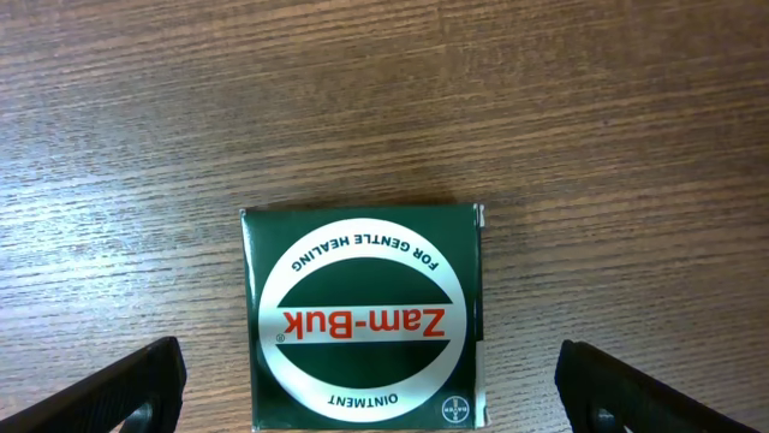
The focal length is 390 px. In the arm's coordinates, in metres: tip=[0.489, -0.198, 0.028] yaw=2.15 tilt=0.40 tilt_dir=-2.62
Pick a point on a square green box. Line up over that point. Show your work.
Square green box: pixel (364, 319)
Spot straight below the gripper: (379, 342)
Gap right in the image ≈ -0.004 m
Gap up in the image ≈ 0.006 m
Image right, in the arm's axes = (cos(yaw), sin(yaw)) = (cos(2.15), sin(2.15)) = (-0.547, 0.837)
Image up, in the arm's axes = (-sin(yaw), cos(yaw)) = (-0.837, -0.547)
Move = gap right × image right + gap up × image up = -0.004 × (-0.547, 0.837) + 0.006 × (-0.837, -0.547) = (-0.003, -0.007) m
Target = tip + move = (0.489, -0.198) + (-0.003, -0.007) = (0.486, -0.205) m
Length of the move = √((-0.003)² + (-0.007)²) = 0.008 m
Lined up before moving (within 0.02 m)? 0.008 < 0.02, so yes
